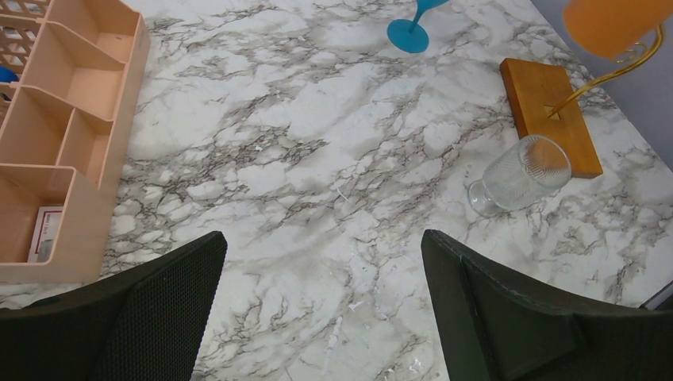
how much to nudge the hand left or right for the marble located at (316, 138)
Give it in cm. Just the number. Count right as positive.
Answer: -2.2
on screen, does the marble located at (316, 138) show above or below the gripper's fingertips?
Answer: above
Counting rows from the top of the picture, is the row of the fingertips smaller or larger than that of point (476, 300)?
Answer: smaller
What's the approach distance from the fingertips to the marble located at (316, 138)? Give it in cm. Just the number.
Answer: 27.1
